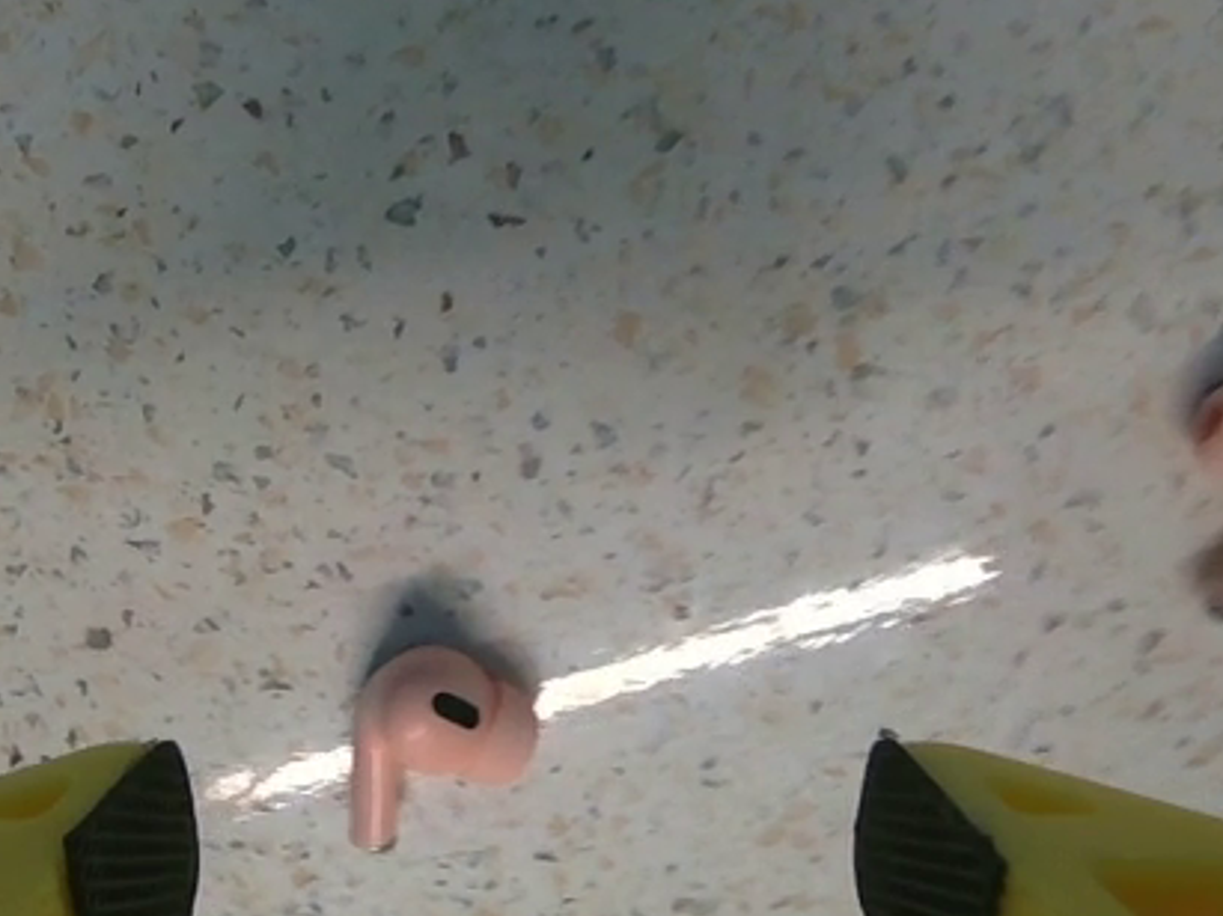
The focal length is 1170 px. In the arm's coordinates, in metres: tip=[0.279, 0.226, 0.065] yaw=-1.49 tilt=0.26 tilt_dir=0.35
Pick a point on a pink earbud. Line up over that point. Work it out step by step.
Pink earbud: at (438, 727)
Going straight down, the gripper lands at: (551, 555)
Offset right in the picture ~ -0.012 m
Offset up in the picture ~ -0.017 m
Picture right, in the arm's axes = (cos(yaw), sin(yaw)) = (cos(-1.49), sin(-1.49)) = (0.081, -0.997)
Picture up, in the arm's axes = (-sin(yaw), cos(yaw)) = (0.997, 0.081)
Move = offset right * picture right + offset up * picture up = -0.012 * (0.081, -0.997) + (-0.017) * (0.997, 0.081) = (-0.018, 0.011) m
Goal = tip + move = (0.279, 0.226) + (-0.018, 0.011) = (0.261, 0.237) m
Distance to move = sqrt((-0.018)**2 + 0.011**2) = 0.021 m
Already lined up (within 0.02 m)? 0.021 >= 0.02, so no
